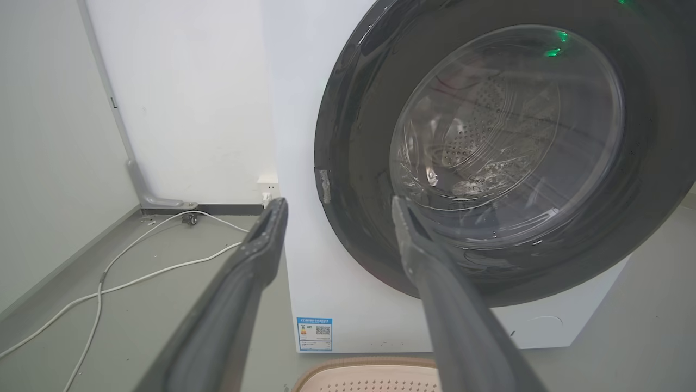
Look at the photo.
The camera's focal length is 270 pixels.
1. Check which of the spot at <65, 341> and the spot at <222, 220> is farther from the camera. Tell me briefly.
The spot at <222, 220> is more distant.
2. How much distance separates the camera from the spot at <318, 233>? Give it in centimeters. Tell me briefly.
42.1 cm from the camera.
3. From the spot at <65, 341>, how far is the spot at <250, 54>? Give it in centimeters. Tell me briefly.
About 92.9 cm apart.
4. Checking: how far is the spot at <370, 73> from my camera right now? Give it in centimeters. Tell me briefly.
Estimated at 28.5 cm.
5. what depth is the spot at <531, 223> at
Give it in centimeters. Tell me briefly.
Maybe 41.3 cm.
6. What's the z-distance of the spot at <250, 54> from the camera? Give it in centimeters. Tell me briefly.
Roughly 82.7 cm.
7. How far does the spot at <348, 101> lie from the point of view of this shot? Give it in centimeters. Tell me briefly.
Around 29.4 cm.
